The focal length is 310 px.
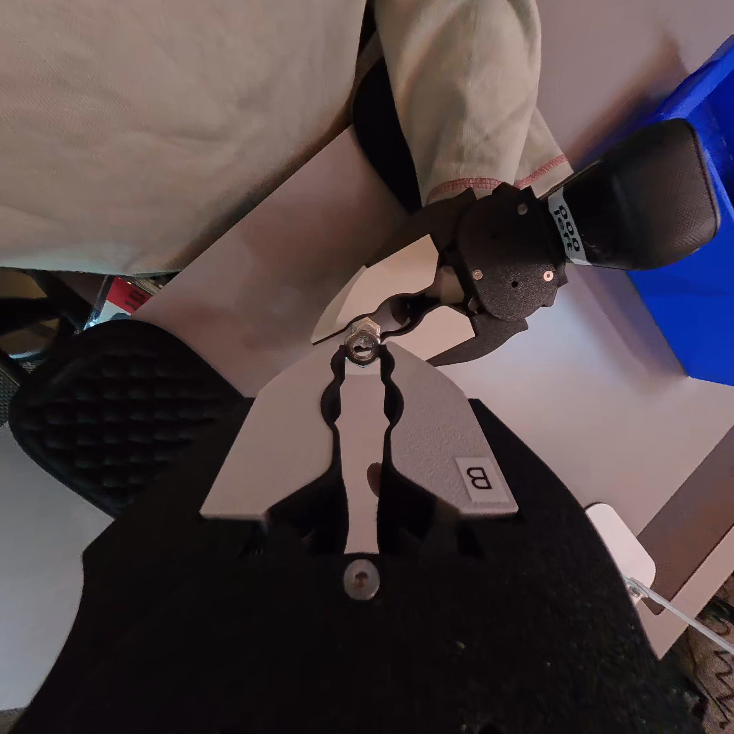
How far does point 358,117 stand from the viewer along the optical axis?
0.803 feet

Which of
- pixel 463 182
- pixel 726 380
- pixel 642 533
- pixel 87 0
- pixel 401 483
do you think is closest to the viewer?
pixel 401 483

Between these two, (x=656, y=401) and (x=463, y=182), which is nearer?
(x=463, y=182)

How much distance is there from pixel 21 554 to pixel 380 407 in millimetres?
299

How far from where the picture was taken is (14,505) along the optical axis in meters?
0.228

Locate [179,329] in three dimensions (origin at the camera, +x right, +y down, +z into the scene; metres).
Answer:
(-0.146, -0.029, 0.240)

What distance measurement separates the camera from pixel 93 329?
0.213 metres

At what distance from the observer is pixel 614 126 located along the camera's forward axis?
1.019ft

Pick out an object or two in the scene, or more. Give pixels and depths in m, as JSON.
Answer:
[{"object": "nut", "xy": [360, 349], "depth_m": 0.147}]

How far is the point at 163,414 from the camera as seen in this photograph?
22.6 centimetres

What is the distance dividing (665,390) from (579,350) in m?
0.143

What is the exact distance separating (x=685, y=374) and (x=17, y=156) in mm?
605

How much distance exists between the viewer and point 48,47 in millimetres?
116

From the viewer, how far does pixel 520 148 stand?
21.9 cm

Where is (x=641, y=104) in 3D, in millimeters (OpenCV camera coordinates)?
(281, -269, 315)

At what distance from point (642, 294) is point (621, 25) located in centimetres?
26.1

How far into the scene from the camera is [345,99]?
0.238m

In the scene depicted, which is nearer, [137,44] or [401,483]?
[401,483]
